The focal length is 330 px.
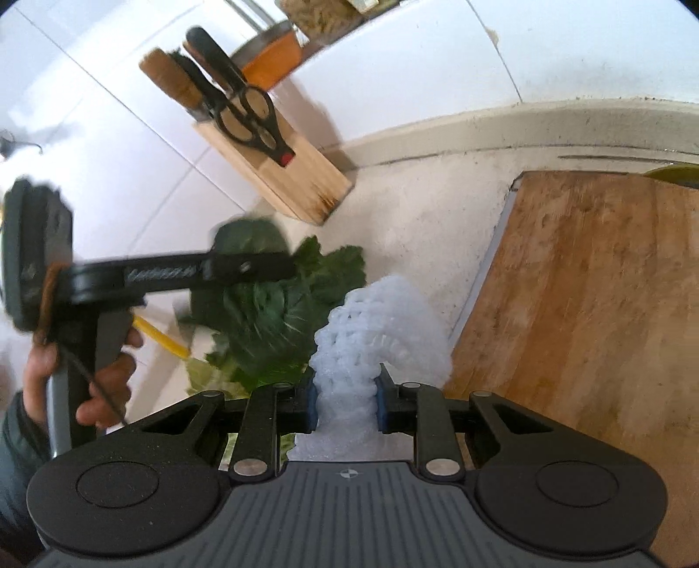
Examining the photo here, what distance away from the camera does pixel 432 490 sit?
5.2cm

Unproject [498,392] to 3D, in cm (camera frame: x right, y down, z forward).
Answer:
(7.4, 4.8, 15.2)

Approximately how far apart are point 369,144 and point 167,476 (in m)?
0.43

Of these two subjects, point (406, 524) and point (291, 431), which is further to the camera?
point (291, 431)

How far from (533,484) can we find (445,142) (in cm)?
35.4

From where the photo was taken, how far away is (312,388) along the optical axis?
10.9cm

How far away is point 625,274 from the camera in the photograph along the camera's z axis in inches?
5.22

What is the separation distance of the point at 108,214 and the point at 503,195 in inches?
21.67

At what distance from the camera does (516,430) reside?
0.08 metres

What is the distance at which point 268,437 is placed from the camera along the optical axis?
6.9 centimetres

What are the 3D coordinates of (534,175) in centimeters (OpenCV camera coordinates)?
(13.6, -9.3, 20.9)

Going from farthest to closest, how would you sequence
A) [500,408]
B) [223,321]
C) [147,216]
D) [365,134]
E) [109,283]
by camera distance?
[147,216] > [365,134] > [223,321] > [109,283] > [500,408]

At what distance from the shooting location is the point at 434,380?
0.426ft

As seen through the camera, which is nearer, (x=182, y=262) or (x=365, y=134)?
(x=182, y=262)

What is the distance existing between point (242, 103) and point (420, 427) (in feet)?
1.24

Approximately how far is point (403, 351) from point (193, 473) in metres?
0.09

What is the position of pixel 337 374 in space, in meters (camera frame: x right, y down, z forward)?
(-0.006, 0.027, 0.114)

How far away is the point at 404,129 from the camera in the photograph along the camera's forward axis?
0.35 meters

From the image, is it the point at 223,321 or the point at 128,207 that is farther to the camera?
the point at 128,207

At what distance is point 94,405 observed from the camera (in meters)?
0.15

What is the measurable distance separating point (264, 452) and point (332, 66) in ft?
1.33

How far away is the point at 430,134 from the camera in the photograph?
329 millimetres

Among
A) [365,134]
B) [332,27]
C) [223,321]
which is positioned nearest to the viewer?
[223,321]
